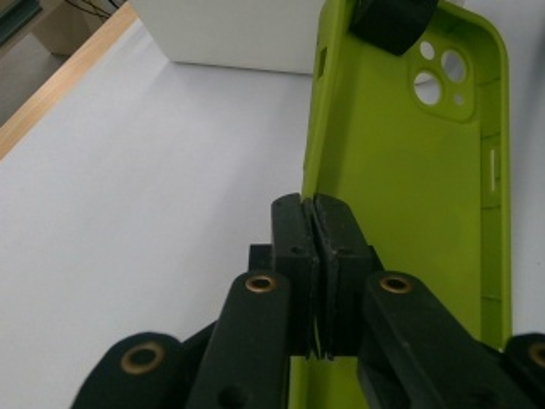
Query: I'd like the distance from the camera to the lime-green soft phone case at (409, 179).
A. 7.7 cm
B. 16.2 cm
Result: B.
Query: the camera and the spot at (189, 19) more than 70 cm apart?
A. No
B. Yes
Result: A.
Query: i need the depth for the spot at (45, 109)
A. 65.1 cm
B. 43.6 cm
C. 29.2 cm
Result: B.
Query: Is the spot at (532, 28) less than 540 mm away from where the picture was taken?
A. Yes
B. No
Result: A.
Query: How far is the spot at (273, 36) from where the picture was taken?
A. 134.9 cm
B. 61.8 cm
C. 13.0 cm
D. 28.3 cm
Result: D.
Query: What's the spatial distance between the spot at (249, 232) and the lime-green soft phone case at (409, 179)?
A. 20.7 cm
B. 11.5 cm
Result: B.
